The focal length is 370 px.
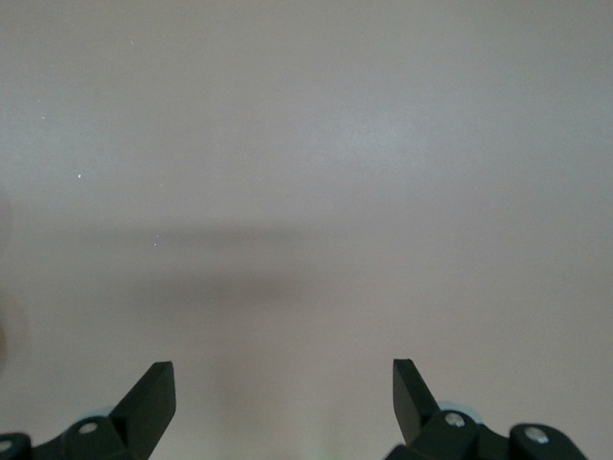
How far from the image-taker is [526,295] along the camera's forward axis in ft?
1.947

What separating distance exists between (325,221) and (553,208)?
1.164 ft

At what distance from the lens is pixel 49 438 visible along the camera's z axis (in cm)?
65.0

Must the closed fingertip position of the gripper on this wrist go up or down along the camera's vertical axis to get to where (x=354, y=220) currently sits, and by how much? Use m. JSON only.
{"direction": "up", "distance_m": 0.076}

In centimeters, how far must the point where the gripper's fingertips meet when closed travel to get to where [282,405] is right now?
52.7

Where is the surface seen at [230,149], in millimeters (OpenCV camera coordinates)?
(-120, -126, 568)

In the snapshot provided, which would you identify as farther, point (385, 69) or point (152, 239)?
point (152, 239)

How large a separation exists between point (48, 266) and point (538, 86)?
817 mm

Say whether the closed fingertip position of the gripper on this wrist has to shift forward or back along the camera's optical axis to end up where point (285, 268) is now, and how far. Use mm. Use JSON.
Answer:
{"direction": "forward", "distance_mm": 431}

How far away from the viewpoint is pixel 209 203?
58.1cm

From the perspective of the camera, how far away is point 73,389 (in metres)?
0.635

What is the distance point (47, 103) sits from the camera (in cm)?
56.3

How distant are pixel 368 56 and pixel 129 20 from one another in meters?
0.356

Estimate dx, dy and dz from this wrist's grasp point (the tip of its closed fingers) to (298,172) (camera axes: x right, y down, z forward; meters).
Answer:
(-0.005, -0.150, 0.407)

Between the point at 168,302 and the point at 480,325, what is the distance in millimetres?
513

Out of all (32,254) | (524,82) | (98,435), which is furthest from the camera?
(32,254)

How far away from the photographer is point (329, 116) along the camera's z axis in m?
0.557

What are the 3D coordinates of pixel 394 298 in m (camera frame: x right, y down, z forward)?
(0.138, 0.108, 0.599)

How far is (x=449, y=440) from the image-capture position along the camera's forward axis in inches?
3.81

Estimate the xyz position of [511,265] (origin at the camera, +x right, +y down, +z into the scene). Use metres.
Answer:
(0.323, 0.055, 0.586)

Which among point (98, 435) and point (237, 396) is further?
point (237, 396)

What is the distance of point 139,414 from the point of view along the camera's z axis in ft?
0.388

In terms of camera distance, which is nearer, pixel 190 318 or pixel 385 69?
pixel 385 69

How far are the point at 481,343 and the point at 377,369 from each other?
0.175 m

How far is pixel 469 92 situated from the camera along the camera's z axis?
547 millimetres

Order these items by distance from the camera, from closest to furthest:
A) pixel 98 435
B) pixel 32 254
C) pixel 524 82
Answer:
pixel 98 435 < pixel 524 82 < pixel 32 254

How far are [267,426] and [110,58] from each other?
645mm
